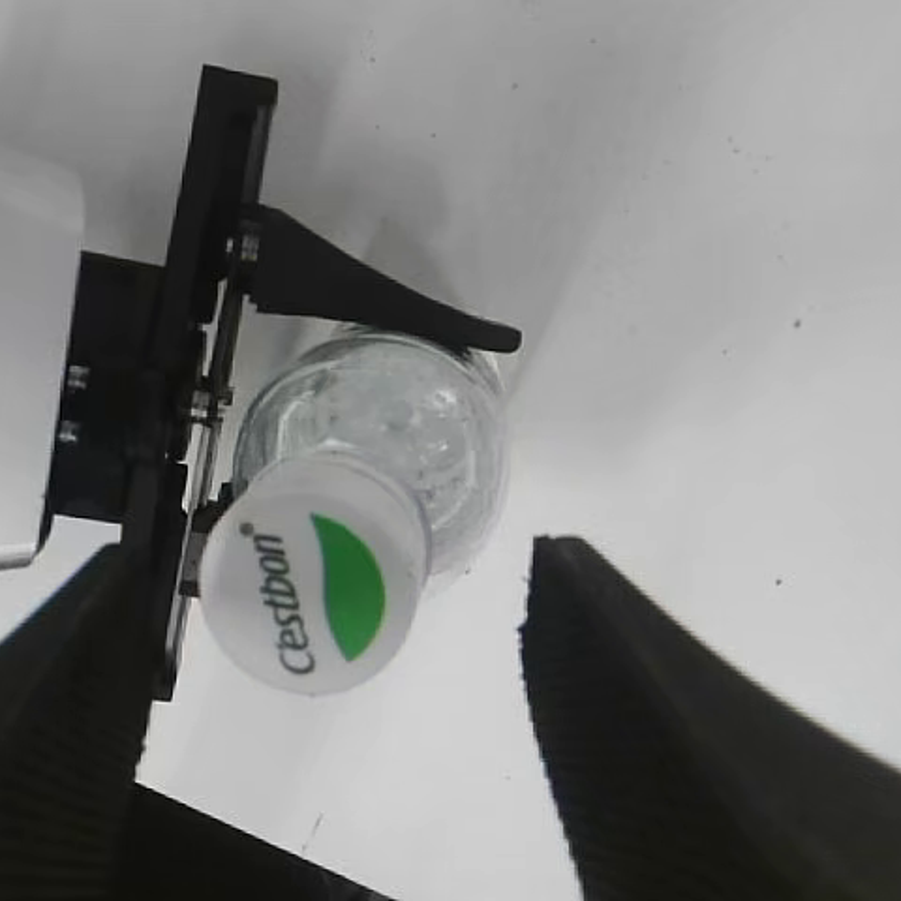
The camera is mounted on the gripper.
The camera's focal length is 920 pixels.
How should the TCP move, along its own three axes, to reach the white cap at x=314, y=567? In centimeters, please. left by 0.4 cm, up by 0.2 cm, forward by 0.7 cm
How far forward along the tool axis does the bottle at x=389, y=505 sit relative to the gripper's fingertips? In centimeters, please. about 1.2 cm
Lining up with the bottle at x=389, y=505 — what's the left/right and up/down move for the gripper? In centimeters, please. right by 0.7 cm, up by 0.8 cm
